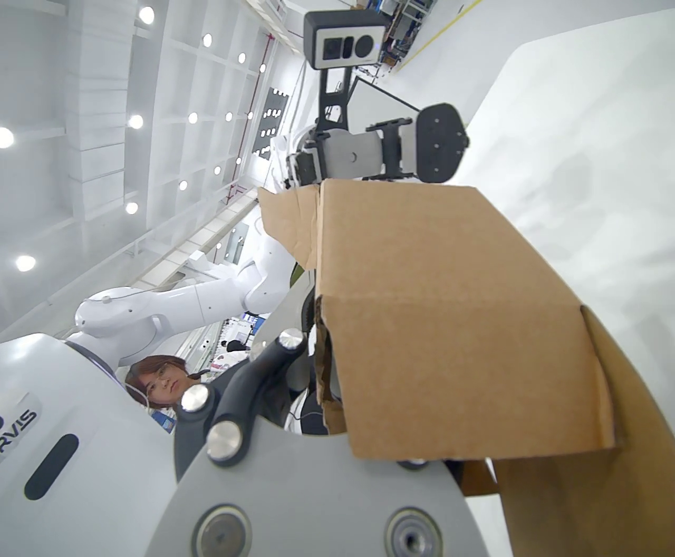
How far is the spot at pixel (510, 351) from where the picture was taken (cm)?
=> 6.5 centimeters
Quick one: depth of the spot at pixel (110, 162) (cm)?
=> 387.6 centimeters
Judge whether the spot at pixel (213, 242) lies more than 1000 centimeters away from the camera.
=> No
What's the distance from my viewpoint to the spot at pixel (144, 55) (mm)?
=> 3484 millimeters
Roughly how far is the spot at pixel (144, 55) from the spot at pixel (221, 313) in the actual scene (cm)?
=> 517.7 centimeters
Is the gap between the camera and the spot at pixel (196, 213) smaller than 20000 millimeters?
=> Yes
